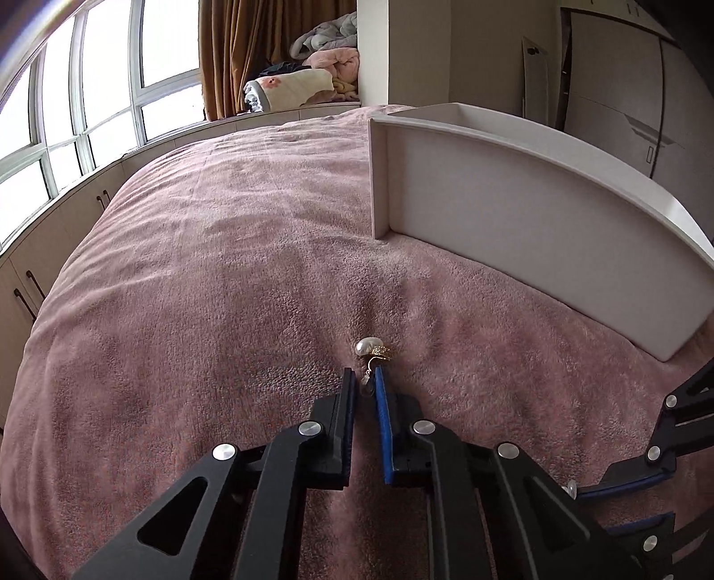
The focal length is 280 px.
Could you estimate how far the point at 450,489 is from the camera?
0.177 ft

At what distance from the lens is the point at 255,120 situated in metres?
1.149

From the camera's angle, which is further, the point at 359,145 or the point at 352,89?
the point at 352,89

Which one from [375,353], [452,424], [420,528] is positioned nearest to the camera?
[420,528]

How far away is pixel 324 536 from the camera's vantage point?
0.236 ft

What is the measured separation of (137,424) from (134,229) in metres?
0.234

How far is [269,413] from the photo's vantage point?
0.104m

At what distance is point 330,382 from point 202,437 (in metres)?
0.062

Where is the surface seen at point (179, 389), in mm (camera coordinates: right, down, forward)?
(-85, 38, 105)

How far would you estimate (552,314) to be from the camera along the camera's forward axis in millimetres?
146

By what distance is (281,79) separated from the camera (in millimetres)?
1034

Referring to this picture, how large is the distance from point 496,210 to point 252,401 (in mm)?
173

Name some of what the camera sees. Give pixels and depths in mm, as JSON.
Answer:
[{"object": "wide bed", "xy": [188, 277], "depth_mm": 159}, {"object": "long white tray", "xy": [513, 223], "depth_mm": 149}, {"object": "pearl earring", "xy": [373, 353], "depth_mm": 126}]

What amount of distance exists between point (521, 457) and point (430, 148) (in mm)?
167

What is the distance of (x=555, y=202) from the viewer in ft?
0.392

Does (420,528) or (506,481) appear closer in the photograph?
(506,481)

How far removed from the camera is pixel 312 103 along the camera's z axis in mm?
1208

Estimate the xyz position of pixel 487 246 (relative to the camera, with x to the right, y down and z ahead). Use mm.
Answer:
(89, -43, 174)
